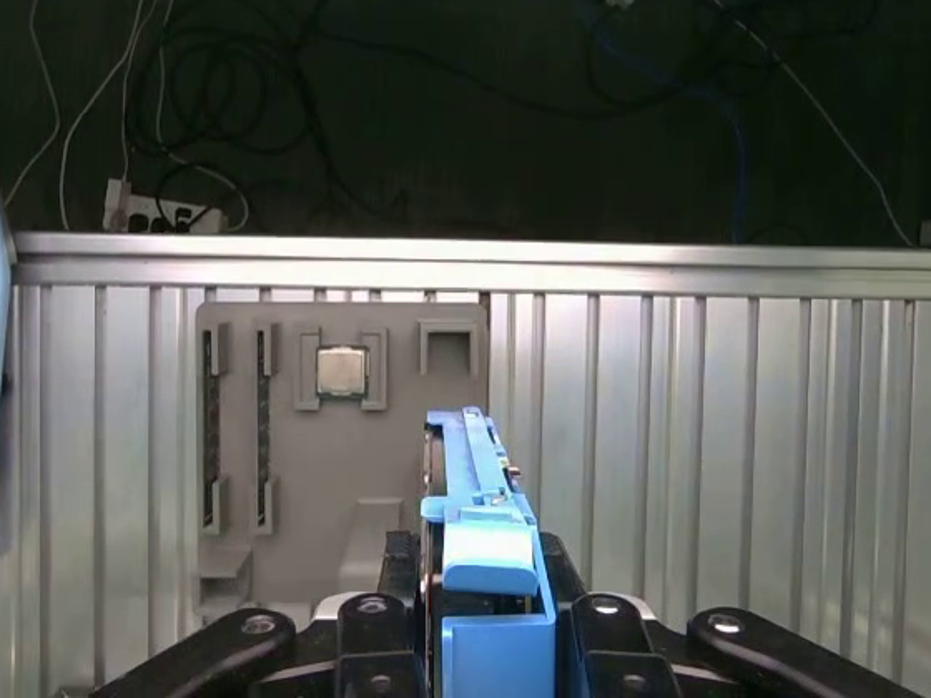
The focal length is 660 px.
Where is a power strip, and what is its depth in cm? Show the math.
Pixel: (158, 208)
Opposite edges: (104, 204), (222, 211)
Span in pixels = √((222 - 104)² + (211 - 204)²) = 118 px
True span ≈ 22.2 cm
Depth = focal length × true span / span in pixels = 660 × 22.2 / 118 = 124.2 cm
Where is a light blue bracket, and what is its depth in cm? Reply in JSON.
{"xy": [491, 540], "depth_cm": 13.2}
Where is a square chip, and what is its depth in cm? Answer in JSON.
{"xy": [344, 369], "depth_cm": 45.8}
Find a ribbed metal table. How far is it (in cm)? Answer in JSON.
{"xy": [707, 432], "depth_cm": 48.6}
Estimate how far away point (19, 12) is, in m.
1.295
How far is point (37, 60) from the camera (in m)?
1.297
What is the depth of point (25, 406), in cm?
47.3
